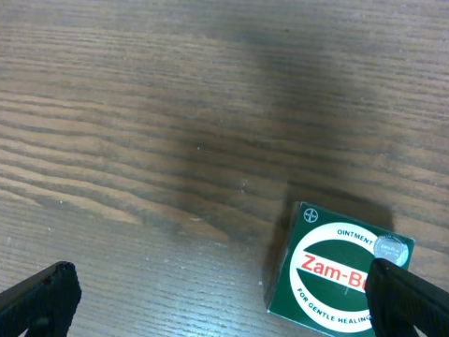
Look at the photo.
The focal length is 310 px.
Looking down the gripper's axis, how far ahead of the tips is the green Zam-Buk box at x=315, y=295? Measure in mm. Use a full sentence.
Ignoring sideways offset, the green Zam-Buk box at x=315, y=295 is ahead of the fingertips along the approach axis by 43 mm.

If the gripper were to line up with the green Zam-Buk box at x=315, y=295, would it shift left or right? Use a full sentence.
Compared with the jaws, the green Zam-Buk box at x=315, y=295 is off to the right.

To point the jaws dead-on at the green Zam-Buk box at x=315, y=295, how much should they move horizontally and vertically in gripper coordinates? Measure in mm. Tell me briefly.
You'd move 54 mm to the right and 57 mm down.

